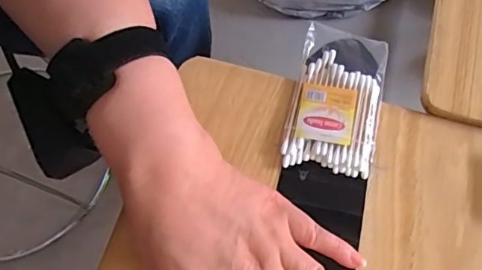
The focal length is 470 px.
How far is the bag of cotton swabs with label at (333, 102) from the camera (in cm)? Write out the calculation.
Endpoints: (355, 37), (332, 173)
True size: about 10.1 cm
Apparent size = sqrt((355 - 332)^2 + (173 - 37)^2) = 138 px
Depth = focal length * true size / apparent size = 470 * 10.1 / 138 = 34.4 cm
